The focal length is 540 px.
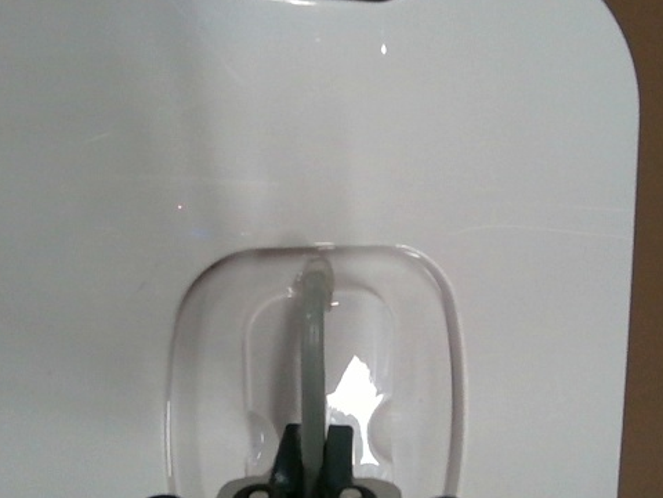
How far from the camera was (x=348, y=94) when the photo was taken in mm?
165

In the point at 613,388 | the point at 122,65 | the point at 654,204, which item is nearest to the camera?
the point at 122,65

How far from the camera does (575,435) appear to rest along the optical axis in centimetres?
18.9

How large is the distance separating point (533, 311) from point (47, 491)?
16.5 cm

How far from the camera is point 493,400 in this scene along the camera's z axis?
18.2 centimetres

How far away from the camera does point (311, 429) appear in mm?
136

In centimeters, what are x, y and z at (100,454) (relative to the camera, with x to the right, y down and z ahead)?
(-6.9, 6.2, 15.9)

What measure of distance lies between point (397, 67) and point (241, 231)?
0.228 feet

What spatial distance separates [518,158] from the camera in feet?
0.58

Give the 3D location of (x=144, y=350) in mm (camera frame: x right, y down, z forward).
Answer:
(-56, 30, 160)

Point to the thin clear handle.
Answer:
(315, 353)

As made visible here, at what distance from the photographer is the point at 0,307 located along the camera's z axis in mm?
152

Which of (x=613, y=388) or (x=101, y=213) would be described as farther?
(x=613, y=388)

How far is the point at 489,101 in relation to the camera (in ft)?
0.57

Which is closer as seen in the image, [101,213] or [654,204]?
[101,213]

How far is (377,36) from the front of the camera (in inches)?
6.46

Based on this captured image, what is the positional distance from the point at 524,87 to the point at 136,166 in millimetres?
124

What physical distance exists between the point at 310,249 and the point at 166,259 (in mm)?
43
